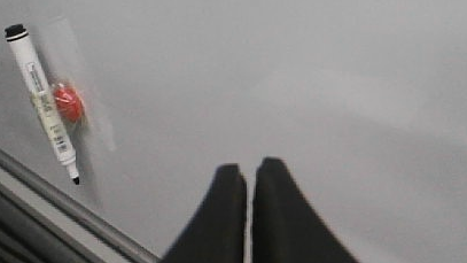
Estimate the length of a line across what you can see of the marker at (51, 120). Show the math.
Actual size ≈ 13.7 cm
Edge pixels: (12, 25), (78, 183)
Apparent size = √((78 − 12)² + (183 − 25)²) = 171 px
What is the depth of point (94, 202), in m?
0.502
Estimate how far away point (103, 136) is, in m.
0.438
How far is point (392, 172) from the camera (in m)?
0.267
